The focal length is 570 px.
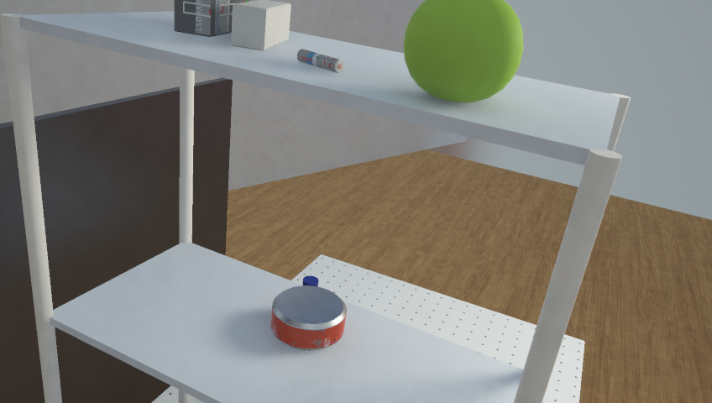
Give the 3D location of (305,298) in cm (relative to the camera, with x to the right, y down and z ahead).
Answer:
(-5.9, 11.2, 65.4)

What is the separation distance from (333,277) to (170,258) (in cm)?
67.9

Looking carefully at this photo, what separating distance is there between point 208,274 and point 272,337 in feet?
0.51

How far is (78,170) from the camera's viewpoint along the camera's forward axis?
107.5cm

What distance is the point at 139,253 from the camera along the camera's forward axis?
4.276ft

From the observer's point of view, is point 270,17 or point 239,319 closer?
point 270,17

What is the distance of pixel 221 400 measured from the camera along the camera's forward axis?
53.9 centimetres

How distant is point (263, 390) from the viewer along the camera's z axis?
21.97 inches

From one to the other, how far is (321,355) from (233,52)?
33.4cm

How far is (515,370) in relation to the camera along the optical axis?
63.7cm

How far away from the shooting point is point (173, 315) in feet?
2.14

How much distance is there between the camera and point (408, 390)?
584mm

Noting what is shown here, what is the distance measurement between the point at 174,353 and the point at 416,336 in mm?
274

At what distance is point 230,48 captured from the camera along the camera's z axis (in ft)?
1.59

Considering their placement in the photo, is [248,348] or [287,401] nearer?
[287,401]

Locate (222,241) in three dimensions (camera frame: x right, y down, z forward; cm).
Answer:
(-38.3, 11.4, 162.1)

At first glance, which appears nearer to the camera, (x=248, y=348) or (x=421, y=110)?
(x=421, y=110)
